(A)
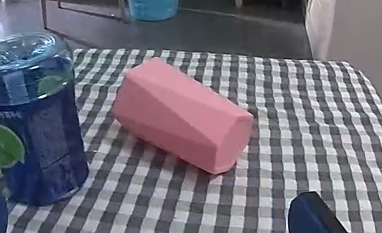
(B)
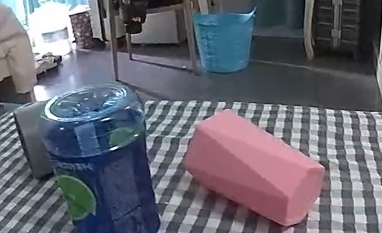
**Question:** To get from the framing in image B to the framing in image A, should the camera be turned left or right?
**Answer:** right

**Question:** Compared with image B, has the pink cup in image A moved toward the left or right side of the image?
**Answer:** left

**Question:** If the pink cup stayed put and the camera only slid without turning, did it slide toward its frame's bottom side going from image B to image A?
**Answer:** yes

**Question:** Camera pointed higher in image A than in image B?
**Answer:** no

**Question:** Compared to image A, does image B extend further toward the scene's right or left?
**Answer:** left

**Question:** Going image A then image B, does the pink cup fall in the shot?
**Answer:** yes

